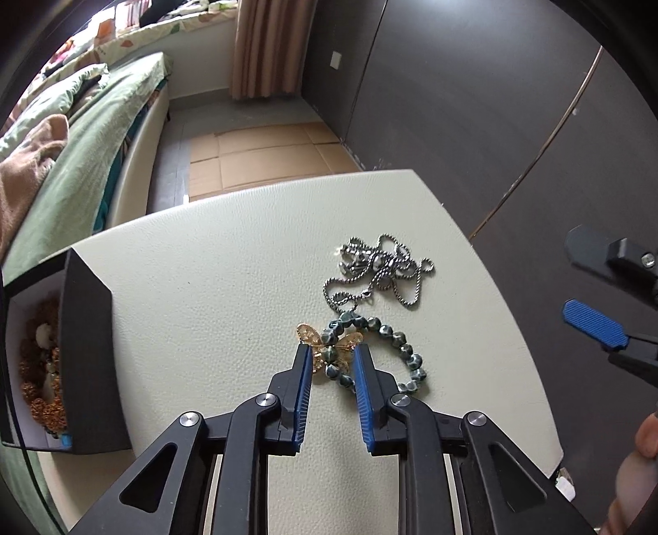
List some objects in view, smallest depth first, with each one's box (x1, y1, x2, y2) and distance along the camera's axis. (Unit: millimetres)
1. dark green beaded bracelet: [320, 311, 427, 394]; 142 mm
2. gold butterfly ornament: [297, 323, 363, 374]; 150 mm
3. silver chain necklace: [323, 233, 434, 314]; 180 mm
4. cardboard sheet: [189, 122, 360, 201]; 873 mm

